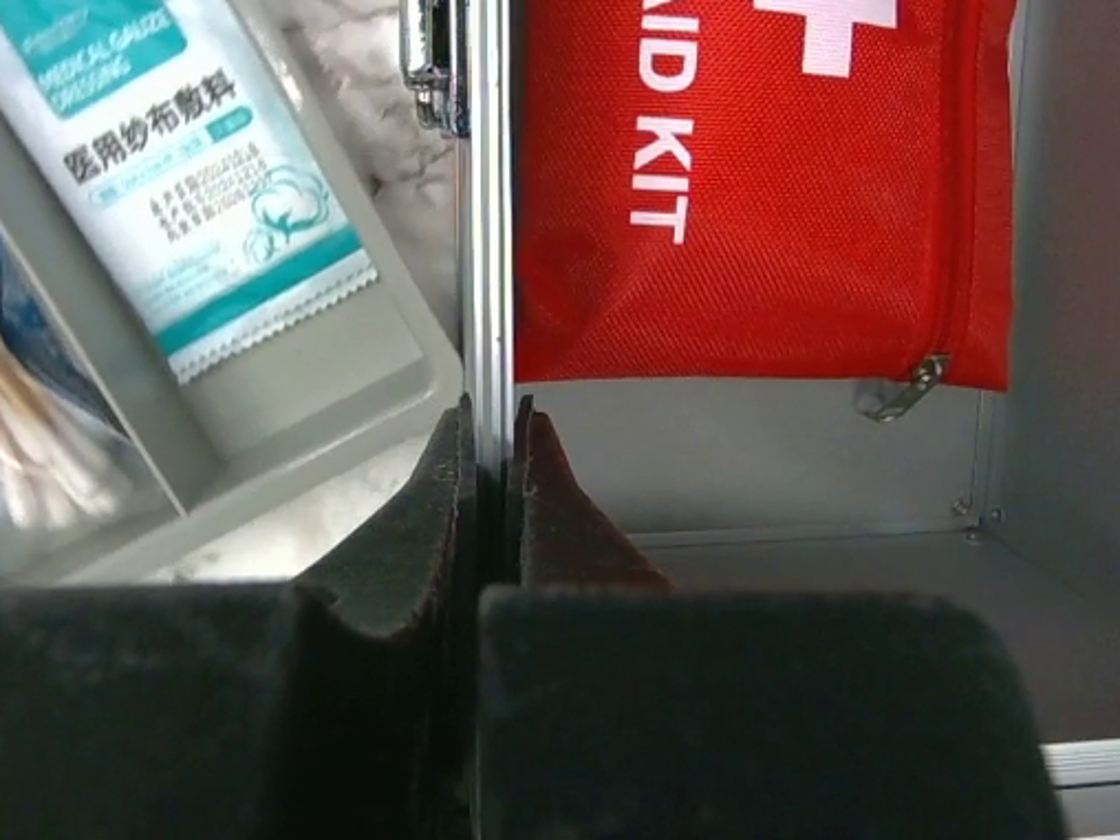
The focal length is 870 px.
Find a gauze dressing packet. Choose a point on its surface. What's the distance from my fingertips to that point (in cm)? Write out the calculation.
Where the fingertips would meet: at (503, 430), depth ≈ 14.9 cm
Gauze dressing packet: at (95, 25), depth ≈ 20.8 cm
Ahead = object depth - fingertip depth = 20.8 - 14.9 = 5.9 cm
Right of the fingertips ≈ -10.1 cm
Down from the fingertips ≈ -9.0 cm
Distance = √(ahead² + right² + down²) = √(5.9² + (-10.1)² + (-9.0)²) = 14.8 cm
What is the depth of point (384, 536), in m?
0.09
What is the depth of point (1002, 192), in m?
0.21
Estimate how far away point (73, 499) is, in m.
0.23
